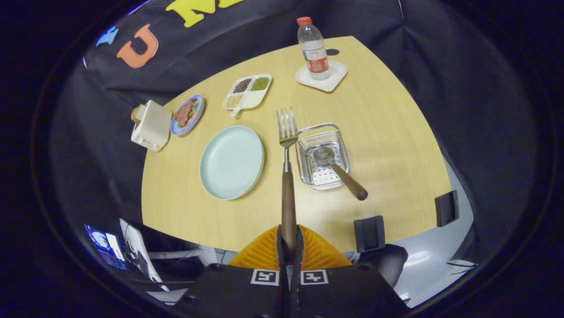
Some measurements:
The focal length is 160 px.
1. So which is further, the spot at (183, 162) or the pale matt wood-look counter at (386, 137)?
a. the spot at (183, 162) b. the pale matt wood-look counter at (386, 137)
a
2. Which object has the greater depth, the empty plate at (231, 162) or the spot at (350, 119)?
a. the spot at (350, 119) b. the empty plate at (231, 162)
b
3. How much more distant from the viewpoint is the bottle at (313, 48) than the spot at (387, 242)?
a. 6 centimeters b. 9 centimeters
b
4. How far away does the spot at (416, 136) sit from the point where this was shot?
a. 49 centimeters b. 27 centimeters
b
5. Could you estimate how far the spot at (427, 150) is from the camera?
a. 25 centimeters b. 58 centimeters c. 88 centimeters d. 38 centimeters
a
6. Of the spot at (211, 140) and the spot at (214, 66), which has the smaller depth?
a. the spot at (214, 66) b. the spot at (211, 140)
b
